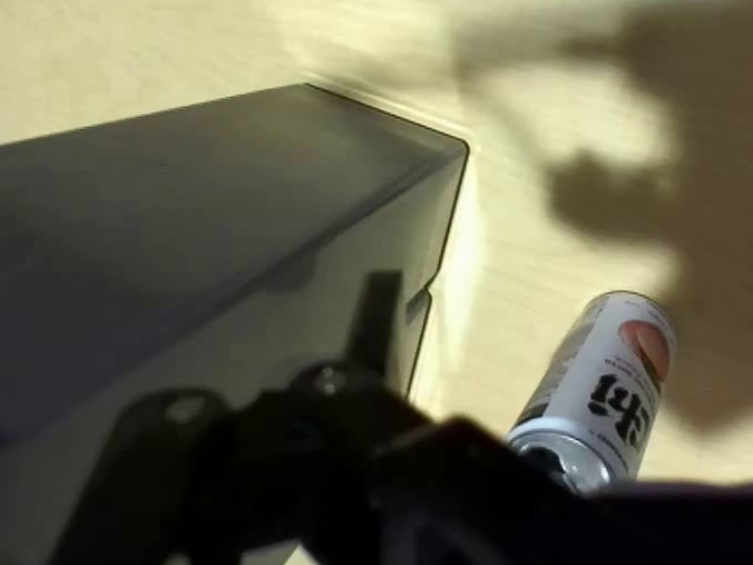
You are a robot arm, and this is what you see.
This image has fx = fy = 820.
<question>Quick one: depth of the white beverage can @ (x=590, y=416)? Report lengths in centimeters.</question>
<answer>Approx. 33.9 cm</answer>
